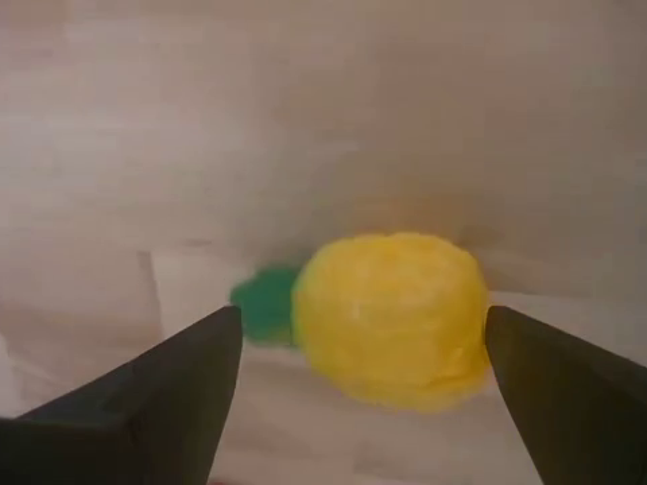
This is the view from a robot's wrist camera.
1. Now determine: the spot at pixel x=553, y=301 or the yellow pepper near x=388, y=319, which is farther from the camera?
the spot at pixel x=553, y=301
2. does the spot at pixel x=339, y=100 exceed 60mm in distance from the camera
yes
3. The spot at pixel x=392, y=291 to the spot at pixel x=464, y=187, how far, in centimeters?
4cm
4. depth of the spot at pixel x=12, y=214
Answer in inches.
6in
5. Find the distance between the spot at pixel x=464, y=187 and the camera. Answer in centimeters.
13cm
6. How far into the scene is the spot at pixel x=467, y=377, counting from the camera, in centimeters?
12cm
